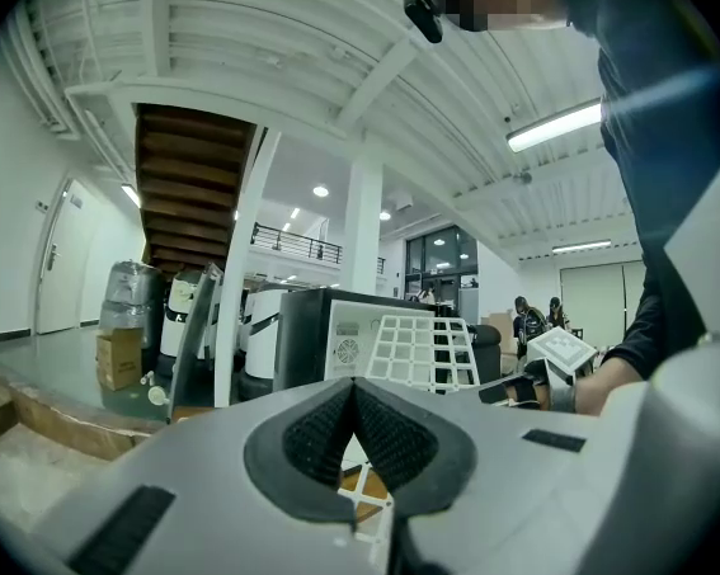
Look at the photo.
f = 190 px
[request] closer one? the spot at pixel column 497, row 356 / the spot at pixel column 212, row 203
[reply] The spot at pixel column 497, row 356
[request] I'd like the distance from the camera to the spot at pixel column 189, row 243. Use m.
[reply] Approx. 2.05 m
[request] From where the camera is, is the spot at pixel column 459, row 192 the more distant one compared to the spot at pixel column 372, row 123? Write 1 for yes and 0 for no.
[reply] 1
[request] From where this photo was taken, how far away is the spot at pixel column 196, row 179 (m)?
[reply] Approx. 1.52 m
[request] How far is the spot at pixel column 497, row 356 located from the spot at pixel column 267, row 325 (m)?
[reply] Approx. 1.94 m
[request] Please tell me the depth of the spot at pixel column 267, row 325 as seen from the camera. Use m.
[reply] Approx. 1.45 m
